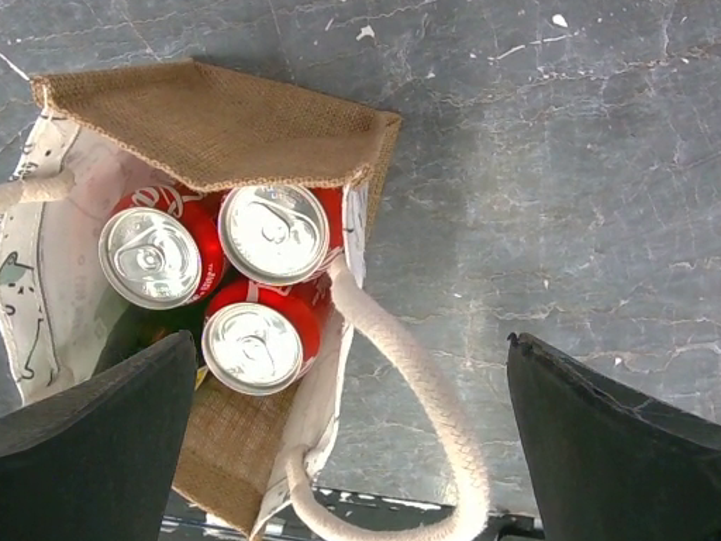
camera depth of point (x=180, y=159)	0.224 meters
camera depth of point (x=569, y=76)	0.328 meters
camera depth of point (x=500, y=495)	0.438 meters
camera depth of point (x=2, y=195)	0.218 meters
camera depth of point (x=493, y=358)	0.397 meters
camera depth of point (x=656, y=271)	0.361 meters
